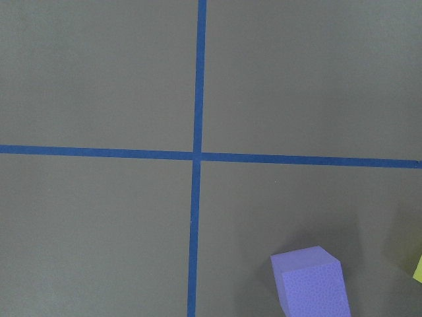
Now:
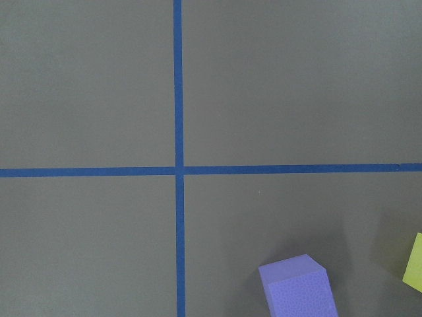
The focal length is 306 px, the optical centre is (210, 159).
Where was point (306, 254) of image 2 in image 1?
[319, 246]
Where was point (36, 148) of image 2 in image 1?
[54, 126]
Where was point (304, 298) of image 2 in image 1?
[317, 289]
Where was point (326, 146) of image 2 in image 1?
[345, 139]
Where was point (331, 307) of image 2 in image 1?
[343, 299]
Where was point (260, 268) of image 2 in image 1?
[272, 257]
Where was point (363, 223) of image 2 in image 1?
[378, 218]
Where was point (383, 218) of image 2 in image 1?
[398, 214]
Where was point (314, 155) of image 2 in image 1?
[333, 148]
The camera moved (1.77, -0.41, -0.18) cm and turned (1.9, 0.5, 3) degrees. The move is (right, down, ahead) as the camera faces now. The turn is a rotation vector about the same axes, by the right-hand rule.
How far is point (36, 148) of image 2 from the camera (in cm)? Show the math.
In image 1: (54, 126)
Lens distortion: small
With the camera's turn undone = (54, 126) rotated by (-1.9, -0.5, -3) degrees = (50, 144)
Shift in x = 50 - 36 = 14 px
Pixels from centre = 50 - 210 = -160 px
Depth = (focal length * move right - pixels from centre * move ahead) / shift = (306 * 1.77 - (-160) * (-0.18)) / 14 = (541.62 - 28.8) / 14 = 512.82 / 14 = 36.6 cm
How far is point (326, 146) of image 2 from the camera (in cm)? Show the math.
In image 1: (345, 139)
Lens distortion: small
With the camera's turn undone = (345, 139) rotated by (-1.9, -0.5, -3) degrees = (341, 142)
Shift in x = 341 - 326 = 15 px
Pixels from centre = 341 - 210 = 131 px
Depth = (focal length * move right - pixels from centre * move ahead) / shift = (306 * 1.77 - 131 * (-0.18)) / 15 = (541.62 - (-23.58)) / 15 = 565.2 / 15 = 37.7 cm
